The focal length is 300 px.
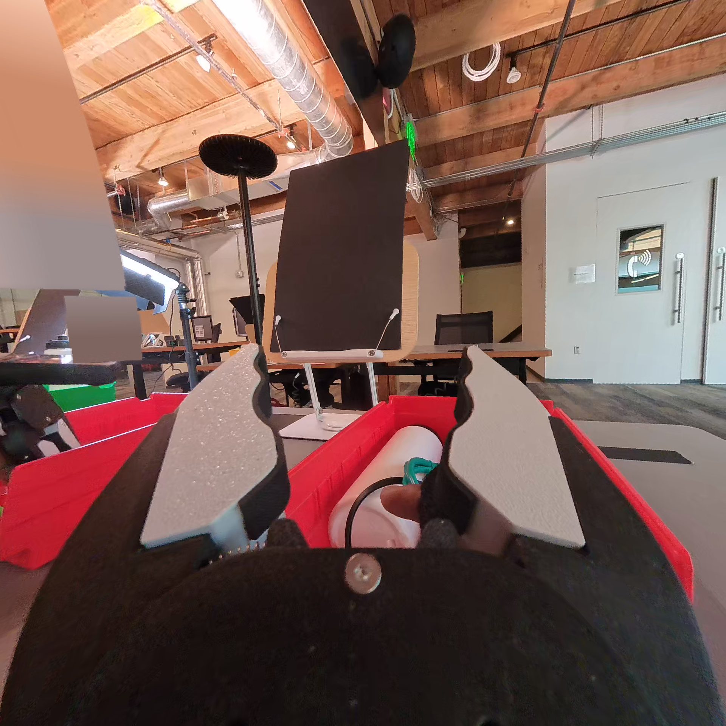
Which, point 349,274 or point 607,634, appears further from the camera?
point 349,274

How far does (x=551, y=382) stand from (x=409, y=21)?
412.2 centimetres

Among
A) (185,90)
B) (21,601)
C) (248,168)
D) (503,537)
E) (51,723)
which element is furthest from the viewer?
(185,90)

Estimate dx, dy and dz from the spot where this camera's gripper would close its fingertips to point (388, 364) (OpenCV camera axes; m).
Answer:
(0.166, 0.019, 1.863)

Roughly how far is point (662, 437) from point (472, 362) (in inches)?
24.18

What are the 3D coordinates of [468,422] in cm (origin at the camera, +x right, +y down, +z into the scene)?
(2.9, 1.7, 8.4)

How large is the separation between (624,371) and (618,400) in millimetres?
1073

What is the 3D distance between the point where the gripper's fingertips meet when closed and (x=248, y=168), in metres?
2.065

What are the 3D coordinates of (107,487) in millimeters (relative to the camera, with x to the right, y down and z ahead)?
(-56, 27, 67)

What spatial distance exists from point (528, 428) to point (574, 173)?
5231mm

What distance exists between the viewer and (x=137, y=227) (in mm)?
4817

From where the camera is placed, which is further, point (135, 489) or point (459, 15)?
point (459, 15)

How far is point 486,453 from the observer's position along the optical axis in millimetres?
76

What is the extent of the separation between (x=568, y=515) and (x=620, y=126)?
17.787ft

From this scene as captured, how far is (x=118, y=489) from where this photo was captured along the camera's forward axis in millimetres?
67

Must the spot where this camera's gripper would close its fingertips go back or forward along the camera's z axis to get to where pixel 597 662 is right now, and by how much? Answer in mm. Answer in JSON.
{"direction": "back", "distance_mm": 103}

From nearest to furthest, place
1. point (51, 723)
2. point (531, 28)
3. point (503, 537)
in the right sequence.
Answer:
point (51, 723) → point (503, 537) → point (531, 28)

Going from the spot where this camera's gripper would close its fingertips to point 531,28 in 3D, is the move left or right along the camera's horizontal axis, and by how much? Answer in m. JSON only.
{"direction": "right", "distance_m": 1.298}

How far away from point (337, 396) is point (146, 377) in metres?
3.582

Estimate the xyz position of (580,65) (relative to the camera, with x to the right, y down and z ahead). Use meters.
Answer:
(2.228, -3.046, 3.123)

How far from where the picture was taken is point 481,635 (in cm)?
4.3

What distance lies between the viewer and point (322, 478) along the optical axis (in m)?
0.257

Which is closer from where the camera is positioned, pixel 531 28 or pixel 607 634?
pixel 607 634

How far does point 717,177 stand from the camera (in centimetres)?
344.9

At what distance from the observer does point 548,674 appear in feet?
0.132

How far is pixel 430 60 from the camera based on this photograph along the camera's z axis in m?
2.584

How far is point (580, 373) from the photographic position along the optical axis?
13.546 ft
